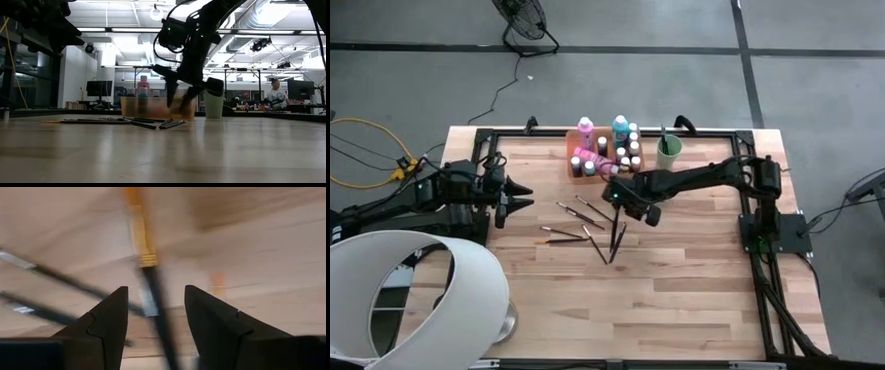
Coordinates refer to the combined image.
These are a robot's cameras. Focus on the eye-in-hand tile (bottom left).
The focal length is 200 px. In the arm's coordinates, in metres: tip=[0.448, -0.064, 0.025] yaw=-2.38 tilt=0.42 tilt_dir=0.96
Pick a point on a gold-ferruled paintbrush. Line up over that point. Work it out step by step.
Gold-ferruled paintbrush: pixel (141, 239)
Going straight down, the gripper lands at: (174, 269)
Gap right in the image: about -0.022 m
Gap up in the image: about 0.019 m
Image right, in the arm's axes = (cos(yaw), sin(yaw)) = (cos(-2.38), sin(-2.38)) = (-0.724, -0.690)
Image up, in the arm's axes = (-sin(yaw), cos(yaw)) = (0.690, -0.724)
Move = gap right * image right + gap up * image up = -0.022 * (-0.724, -0.690) + 0.019 * (0.690, -0.724) = (0.029, 0.001) m
Target = tip + move = (0.448, -0.064) + (0.029, 0.001) = (0.477, -0.063) m
Length of the move = sqrt(0.029^2 + 0.001^2) = 0.029 m
Lined up before the move (within 0.02 m)? 0.029 >= 0.02, so no
